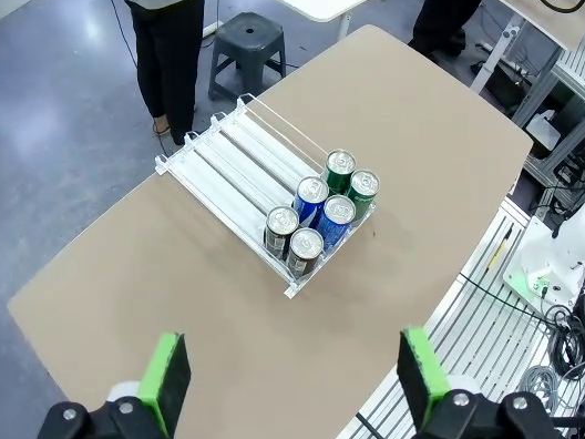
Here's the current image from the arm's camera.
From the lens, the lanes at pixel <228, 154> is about 81 centimetres away.
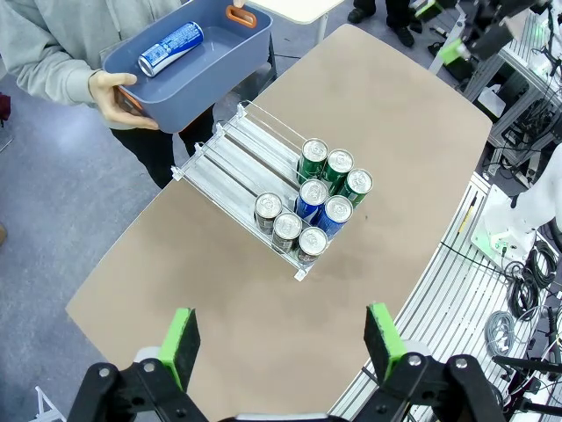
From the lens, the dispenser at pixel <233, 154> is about 73 centimetres away.
